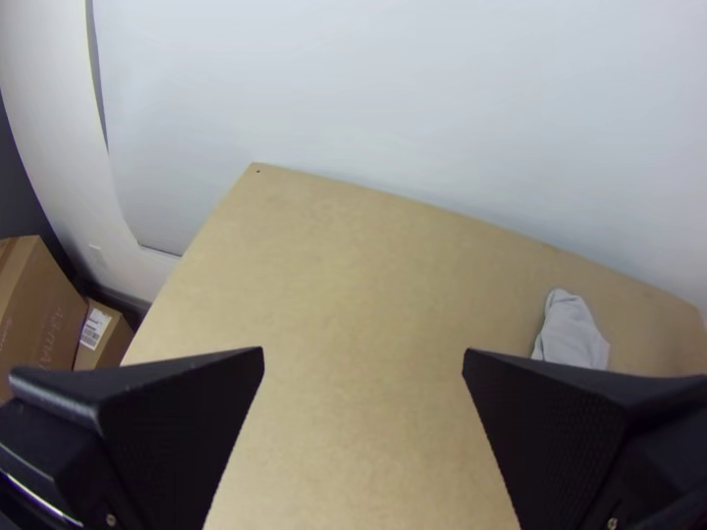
depth at the shirt near column 570, row 334 (inches): 15.1
distance from the spot at pixel column 164, row 308 to the shirt near column 570, row 334 (inches): 20.9
real distance the spot at pixel column 260, row 278 to the spot at pixel column 557, row 300 (inches): 17.5
point-to-point distance the spot at pixel column 543, row 258–the spot at pixel column 126, row 253 (inches): 45.5
straight-line distance the spot at pixel column 577, row 327 to the spot at pixel column 85, row 144 (inches): 42.7
